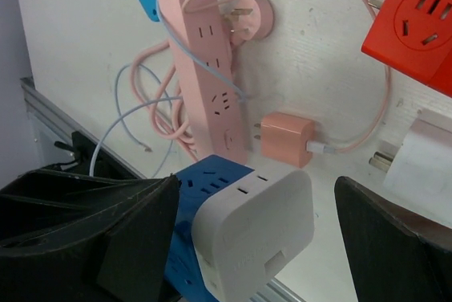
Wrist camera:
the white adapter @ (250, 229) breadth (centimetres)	6.8
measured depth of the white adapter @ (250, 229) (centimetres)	13.9
